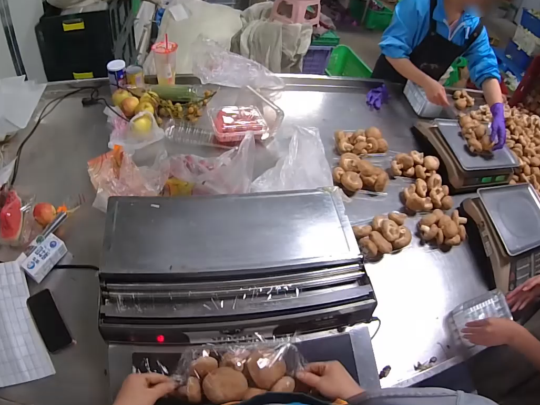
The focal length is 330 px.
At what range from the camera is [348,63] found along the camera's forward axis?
292.7cm

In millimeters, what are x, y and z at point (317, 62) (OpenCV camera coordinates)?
(349, -1014, 2188)

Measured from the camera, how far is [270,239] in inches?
23.92

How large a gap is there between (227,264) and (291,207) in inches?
7.13

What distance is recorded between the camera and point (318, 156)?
0.938m

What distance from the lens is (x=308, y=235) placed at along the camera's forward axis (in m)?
0.628

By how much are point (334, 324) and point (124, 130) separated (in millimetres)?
798

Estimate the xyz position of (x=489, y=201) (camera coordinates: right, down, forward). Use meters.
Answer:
(0.719, 0.022, 0.890)

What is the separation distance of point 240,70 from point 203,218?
2.244 feet

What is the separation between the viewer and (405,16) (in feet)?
3.489

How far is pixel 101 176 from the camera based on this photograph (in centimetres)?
75.5

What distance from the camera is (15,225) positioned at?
639mm

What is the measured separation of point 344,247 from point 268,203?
17.6cm

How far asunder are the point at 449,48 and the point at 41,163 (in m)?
1.657

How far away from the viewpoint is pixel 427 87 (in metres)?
1.112

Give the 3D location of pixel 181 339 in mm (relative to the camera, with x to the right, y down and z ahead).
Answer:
(-153, 246, 521)

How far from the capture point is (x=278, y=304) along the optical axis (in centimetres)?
52.9
